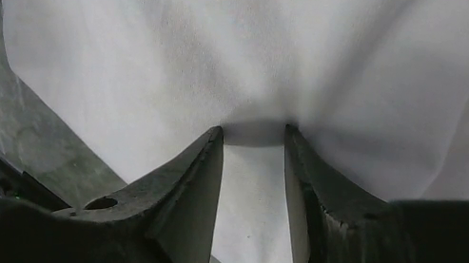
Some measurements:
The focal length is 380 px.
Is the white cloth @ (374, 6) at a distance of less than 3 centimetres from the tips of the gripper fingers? No.
